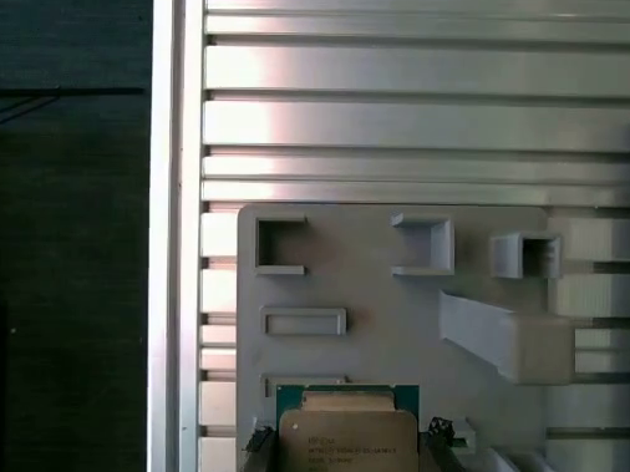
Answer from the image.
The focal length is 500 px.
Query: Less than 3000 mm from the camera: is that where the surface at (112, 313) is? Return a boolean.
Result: true
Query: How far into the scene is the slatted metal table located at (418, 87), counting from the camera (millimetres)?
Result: 354 mm
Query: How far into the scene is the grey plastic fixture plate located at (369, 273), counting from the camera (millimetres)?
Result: 343 mm
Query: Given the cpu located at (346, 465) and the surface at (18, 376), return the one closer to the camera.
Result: the cpu located at (346, 465)
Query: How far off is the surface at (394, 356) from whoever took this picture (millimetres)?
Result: 341 mm
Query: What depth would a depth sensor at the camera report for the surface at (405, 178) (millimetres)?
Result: 353 mm
